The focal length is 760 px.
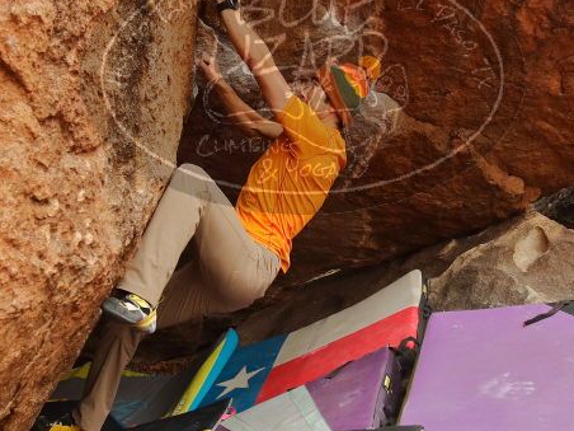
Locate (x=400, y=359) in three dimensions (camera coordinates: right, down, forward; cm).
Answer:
(43, 54, 285)

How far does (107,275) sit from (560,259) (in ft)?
7.38

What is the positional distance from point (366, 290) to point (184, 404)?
1382 millimetres

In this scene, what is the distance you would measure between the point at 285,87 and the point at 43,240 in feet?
4.38

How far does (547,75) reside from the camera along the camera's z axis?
318 centimetres

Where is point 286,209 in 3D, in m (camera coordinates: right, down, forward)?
(0.00, -0.03, 3.15)

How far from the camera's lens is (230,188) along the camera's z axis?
390cm

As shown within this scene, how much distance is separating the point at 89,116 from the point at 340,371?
1.36 metres

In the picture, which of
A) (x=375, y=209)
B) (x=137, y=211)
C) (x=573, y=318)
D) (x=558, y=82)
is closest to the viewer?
(x=137, y=211)

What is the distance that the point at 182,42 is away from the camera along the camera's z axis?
2629 millimetres

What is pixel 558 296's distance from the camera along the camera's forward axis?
129 inches

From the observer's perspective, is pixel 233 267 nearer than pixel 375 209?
Yes

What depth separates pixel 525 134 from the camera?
3.50m

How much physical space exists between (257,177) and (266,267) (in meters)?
0.41

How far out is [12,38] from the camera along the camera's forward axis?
1722 millimetres

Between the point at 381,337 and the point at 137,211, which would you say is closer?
the point at 137,211

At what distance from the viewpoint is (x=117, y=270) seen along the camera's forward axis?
2.25 meters

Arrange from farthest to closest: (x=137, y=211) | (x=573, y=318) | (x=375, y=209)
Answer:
(x=375, y=209), (x=573, y=318), (x=137, y=211)

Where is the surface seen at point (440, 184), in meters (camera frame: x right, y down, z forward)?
(0.77, -0.15, 3.79)

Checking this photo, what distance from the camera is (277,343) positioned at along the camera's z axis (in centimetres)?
360

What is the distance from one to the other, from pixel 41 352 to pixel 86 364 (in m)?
2.02

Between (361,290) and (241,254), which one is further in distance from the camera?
(361,290)

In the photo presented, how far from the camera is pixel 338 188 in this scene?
385cm
